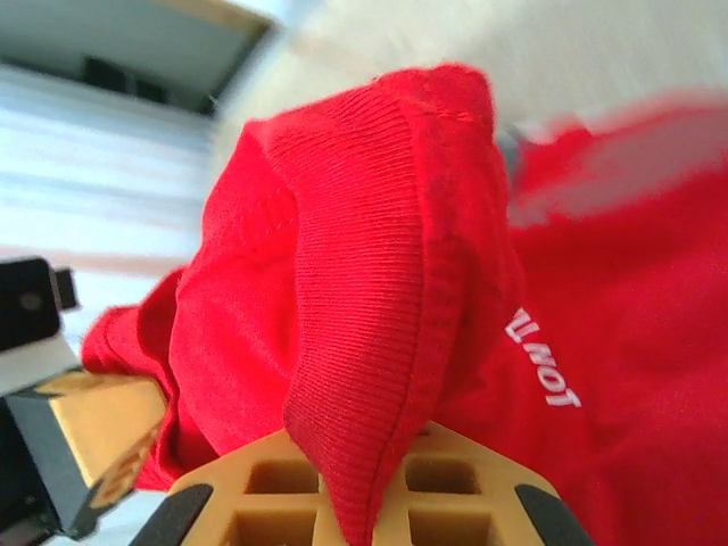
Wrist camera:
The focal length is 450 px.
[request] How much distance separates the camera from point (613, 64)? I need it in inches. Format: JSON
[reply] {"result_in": 7.8}
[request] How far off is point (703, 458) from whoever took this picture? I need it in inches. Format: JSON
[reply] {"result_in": 5.5}
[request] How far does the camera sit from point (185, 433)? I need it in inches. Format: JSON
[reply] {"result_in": 6.6}
